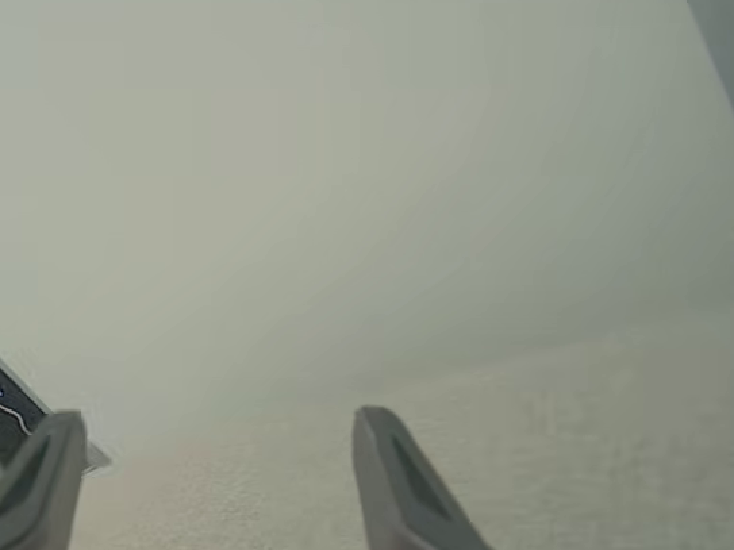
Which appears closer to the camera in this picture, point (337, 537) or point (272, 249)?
point (337, 537)

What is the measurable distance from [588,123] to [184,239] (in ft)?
1.35

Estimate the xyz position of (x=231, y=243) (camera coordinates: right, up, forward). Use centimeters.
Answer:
(-14.9, 3.5, 73.1)

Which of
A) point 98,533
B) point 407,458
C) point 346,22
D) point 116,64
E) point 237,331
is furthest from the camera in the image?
point 237,331

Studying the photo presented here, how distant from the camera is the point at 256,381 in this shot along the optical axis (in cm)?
84.4

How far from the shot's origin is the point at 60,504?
7.8 centimetres

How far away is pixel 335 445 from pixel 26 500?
0.31m

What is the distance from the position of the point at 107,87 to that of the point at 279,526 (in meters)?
0.51

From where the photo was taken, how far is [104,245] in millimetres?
786

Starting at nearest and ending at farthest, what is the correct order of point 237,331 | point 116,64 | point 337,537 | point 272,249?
point 337,537 → point 116,64 → point 272,249 → point 237,331

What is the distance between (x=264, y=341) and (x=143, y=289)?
168 millimetres

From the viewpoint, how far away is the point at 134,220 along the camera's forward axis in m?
0.75

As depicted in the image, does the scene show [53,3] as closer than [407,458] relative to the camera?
No

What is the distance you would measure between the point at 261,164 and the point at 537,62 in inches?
9.95

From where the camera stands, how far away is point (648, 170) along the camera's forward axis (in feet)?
1.88

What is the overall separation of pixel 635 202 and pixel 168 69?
41.6 centimetres

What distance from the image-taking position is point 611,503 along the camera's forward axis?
0.24 metres

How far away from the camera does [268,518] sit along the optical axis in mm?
340

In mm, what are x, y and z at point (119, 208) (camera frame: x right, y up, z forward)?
(-284, 80, 749)

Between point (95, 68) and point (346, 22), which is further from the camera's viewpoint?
point (95, 68)

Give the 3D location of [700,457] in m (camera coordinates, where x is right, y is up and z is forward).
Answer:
(0.108, -0.061, 0.243)

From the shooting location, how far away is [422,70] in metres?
0.58

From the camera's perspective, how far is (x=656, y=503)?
9.18 inches
